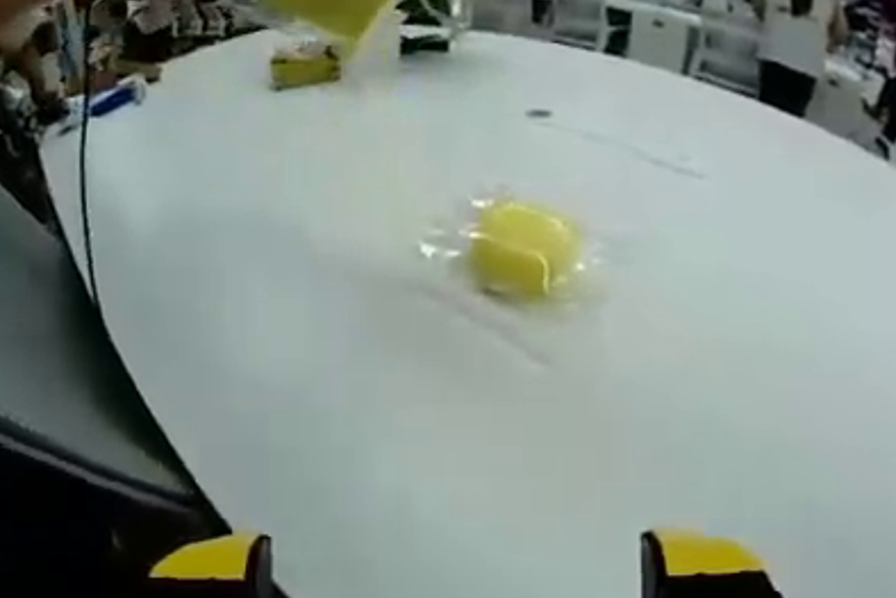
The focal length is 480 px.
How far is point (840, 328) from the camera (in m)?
0.307
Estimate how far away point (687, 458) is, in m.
0.237
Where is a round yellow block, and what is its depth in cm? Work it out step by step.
Pixel: (524, 246)
Edge pixels: (474, 240), (573, 265)
Apparent size = √((573 - 474)² + (265 - 240)²) = 102 px
Physical size ≈ 7.1 cm
Distance = focal length × physical size / apparent size = 480 × 7.1 / 102 = 33.4 cm
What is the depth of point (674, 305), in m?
0.329
